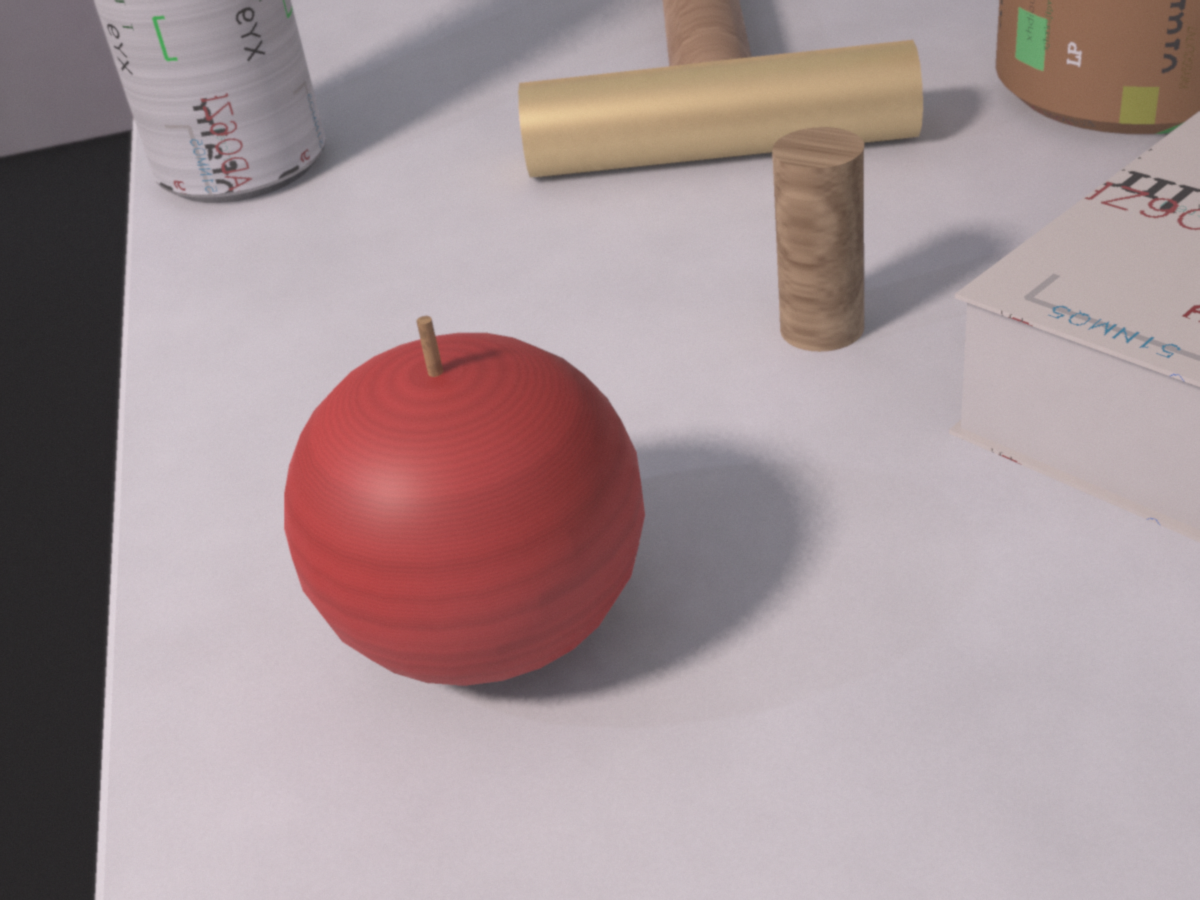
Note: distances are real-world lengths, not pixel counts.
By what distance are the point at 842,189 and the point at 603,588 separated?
4.49 inches

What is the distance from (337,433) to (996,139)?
9.52 inches

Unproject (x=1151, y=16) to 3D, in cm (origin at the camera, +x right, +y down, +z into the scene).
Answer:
(14.1, -11.1, 36.2)

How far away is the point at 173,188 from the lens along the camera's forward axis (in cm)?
41.7

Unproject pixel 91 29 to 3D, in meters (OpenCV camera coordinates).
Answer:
(-0.941, -0.778, 2.616)

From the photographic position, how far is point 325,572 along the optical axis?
0.227 m

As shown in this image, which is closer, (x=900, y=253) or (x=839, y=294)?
(x=839, y=294)

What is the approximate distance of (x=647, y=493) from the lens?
29.0 centimetres

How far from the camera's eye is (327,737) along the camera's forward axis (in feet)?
0.812

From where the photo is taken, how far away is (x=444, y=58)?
489 mm

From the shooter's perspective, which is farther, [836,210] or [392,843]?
[836,210]

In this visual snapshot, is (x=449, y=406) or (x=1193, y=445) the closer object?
(x=449, y=406)

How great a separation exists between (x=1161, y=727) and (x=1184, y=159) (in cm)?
13.6

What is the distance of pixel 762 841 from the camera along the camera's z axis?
0.220 metres

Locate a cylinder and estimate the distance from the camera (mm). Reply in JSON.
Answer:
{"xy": [820, 237], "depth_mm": 305}

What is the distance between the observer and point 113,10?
1.263ft

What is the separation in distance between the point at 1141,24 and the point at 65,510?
5.463 feet

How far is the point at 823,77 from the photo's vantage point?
1.262 feet
